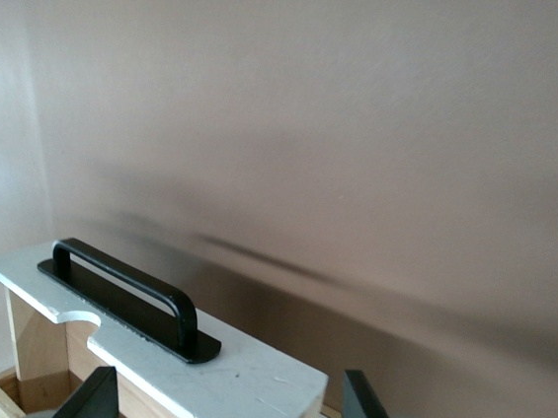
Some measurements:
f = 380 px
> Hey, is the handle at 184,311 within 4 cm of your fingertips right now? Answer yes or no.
No.
